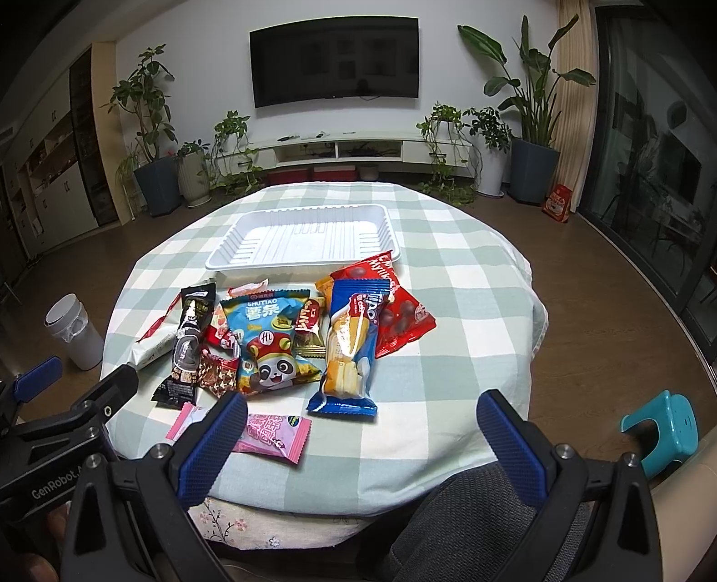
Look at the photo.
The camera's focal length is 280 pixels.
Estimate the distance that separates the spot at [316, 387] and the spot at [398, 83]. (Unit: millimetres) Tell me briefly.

The spot at [316, 387] and the spot at [398, 83] sit about 2400 millimetres from each other.

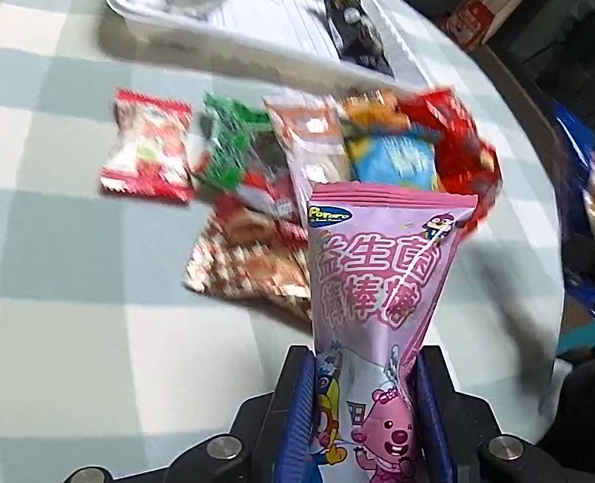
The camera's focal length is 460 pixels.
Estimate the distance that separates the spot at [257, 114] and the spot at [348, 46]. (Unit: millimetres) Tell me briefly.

The spot at [257, 114] and the spot at [348, 46] sit about 166 millimetres from each other.

